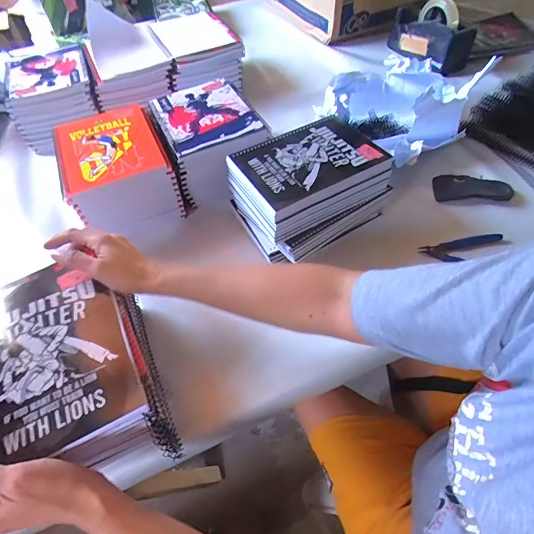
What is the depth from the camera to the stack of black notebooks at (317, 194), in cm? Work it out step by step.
Opposite edges: (249, 231), (386, 151)
Physical size across the view ≈ 24.7 cm
Size in the image = √((386 − 249)² + (231 − 151)²) = 159 px
Focal length ≈ 360 px
Depth = focal length × physical size ÷ size in the image = 360 × 24.7 ÷ 159 = 55.9 cm
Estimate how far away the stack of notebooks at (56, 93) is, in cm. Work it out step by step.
Opposite edges: (26, 56), (50, 155)
Physical size across the view ≈ 21.7 cm
Size in the image = √((50 − 26)² + (155 − 56)²) = 102 px
Depth = focal length × physical size ÷ size in the image = 360 × 21.7 ÷ 102 = 76.6 cm
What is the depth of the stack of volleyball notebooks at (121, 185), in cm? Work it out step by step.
Opposite edges: (95, 115), (142, 249)
Physical size across the view ≈ 24.5 cm
Size in the image = √((142 − 95)² + (249 − 115)²) = 142 px
Depth = focal length × physical size ÷ size in the image = 360 × 24.5 ÷ 142 = 62.1 cm
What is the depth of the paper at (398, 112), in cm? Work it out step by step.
Opposite edges: (314, 109), (499, 57)
Physical size across the view ≈ 37.4 cm
Size in the image = √((499 − 314)² + (109 − 57)²) = 192 px
Depth = focal length × physical size ÷ size in the image = 360 × 37.4 ÷ 192 = 70.1 cm
